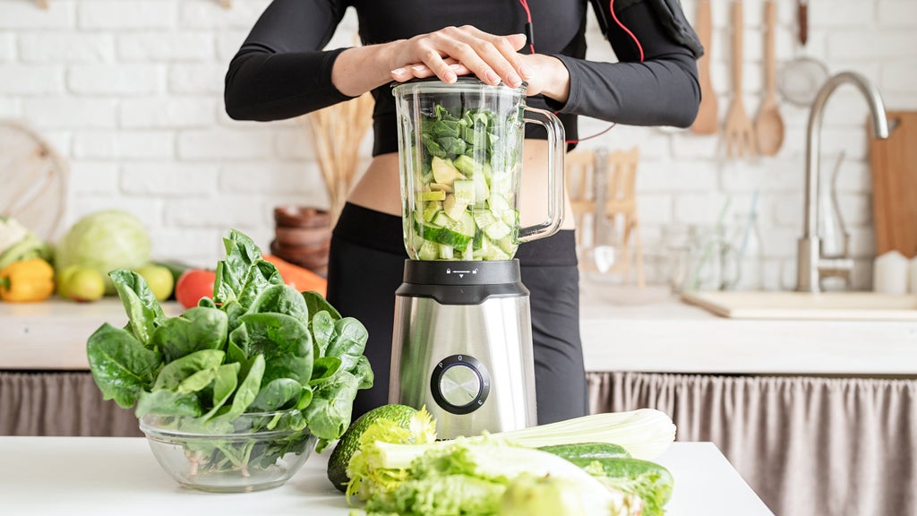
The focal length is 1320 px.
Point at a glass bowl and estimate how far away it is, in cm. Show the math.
Pixel: (230, 449)
Edge pixels: (149, 447), (311, 451)
Size in pixels = √((311 - 149)² + (451 - 447)²) = 162 px
Physical size ≈ 16.1 cm
Distance = focal length · physical size / size in pixels = 1320 · 16.1 / 162 = 131.2 cm
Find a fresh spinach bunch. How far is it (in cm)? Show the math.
Pixel: (235, 354)
Edge pixels: (89, 342), (370, 367)
Size in pixels = √((370 - 89)² + (367 - 342)²) = 282 px
Physical size ≈ 27.6 cm
Distance = focal length · physical size / size in pixels = 1320 · 27.6 / 282 = 129.2 cm
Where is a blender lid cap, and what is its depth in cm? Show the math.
Pixel: (458, 82)
Edge pixels: (389, 82), (527, 84)
Size in pixels = √((527 - 389)² + (84 - 82)²) = 138 px
Physical size ≈ 15.5 cm
Distance = focal length · physical size / size in pixels = 1320 · 15.5 / 138 = 148.3 cm
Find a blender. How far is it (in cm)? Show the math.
Pixel: (466, 254)
Edge pixels: (463, 434), (468, 78)
Size in pixels = √((468 - 463)² + (434 - 78)²) = 356 px
Physical size ≈ 39.1 cm
Distance = focal length · physical size / size in pixels = 1320 · 39.1 / 356 = 145.0 cm
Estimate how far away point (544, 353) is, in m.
1.91
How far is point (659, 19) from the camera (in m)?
1.88
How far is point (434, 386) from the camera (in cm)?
143.8
